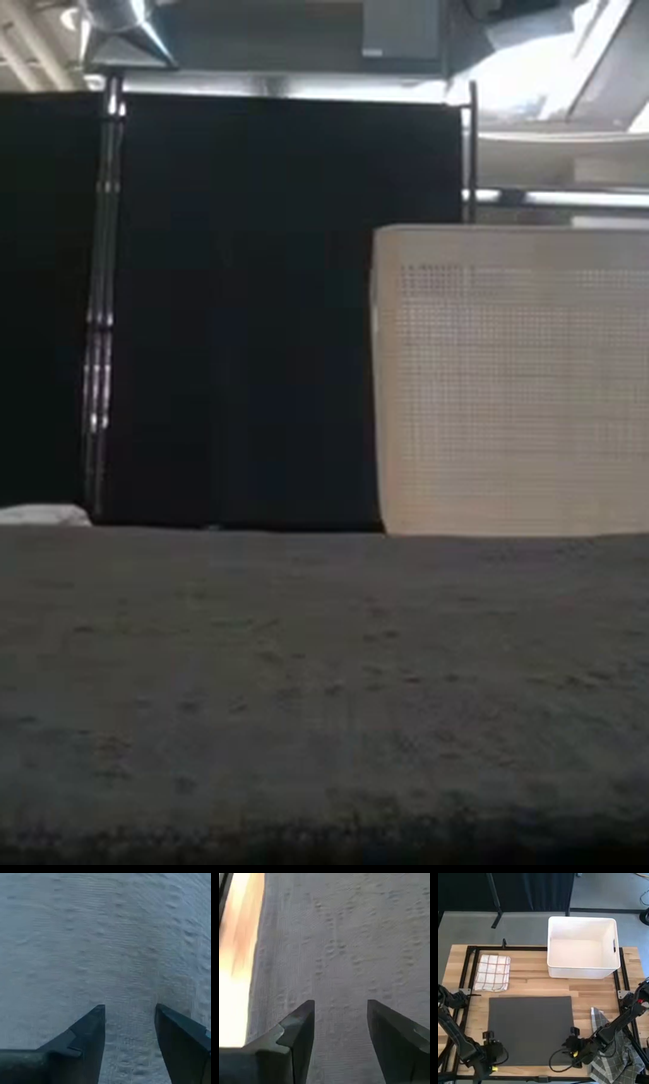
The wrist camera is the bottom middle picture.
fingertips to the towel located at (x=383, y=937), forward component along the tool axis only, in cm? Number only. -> 7.5
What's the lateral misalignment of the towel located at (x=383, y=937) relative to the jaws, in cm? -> right: 4.2
